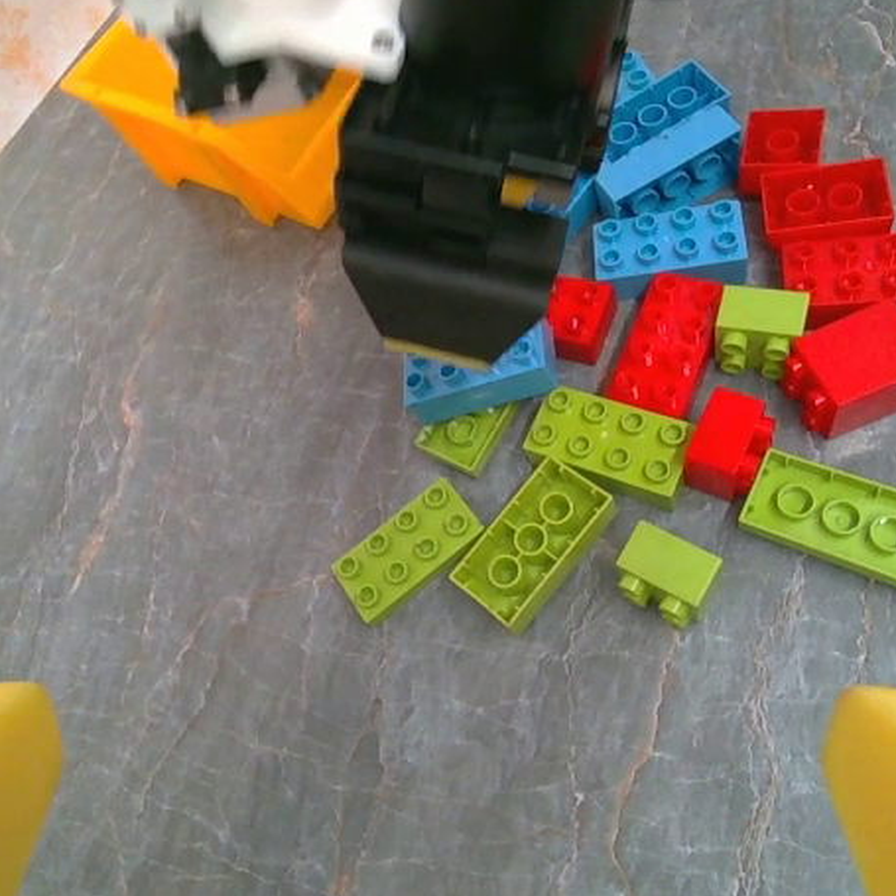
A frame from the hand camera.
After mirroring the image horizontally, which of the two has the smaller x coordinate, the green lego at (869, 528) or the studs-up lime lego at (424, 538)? the green lego
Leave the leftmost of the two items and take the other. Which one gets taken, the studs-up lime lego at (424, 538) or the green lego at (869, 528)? the green lego
